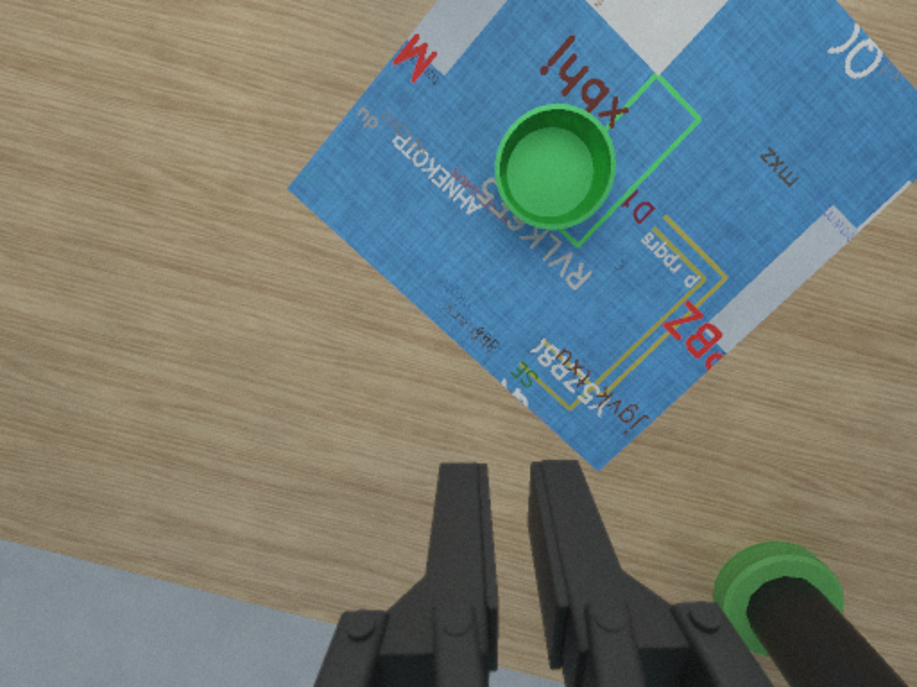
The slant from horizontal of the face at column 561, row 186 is 0 degrees.
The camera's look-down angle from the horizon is 78 degrees.
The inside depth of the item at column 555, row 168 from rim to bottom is 25 millimeters.
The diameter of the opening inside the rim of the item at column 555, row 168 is 70 millimeters.
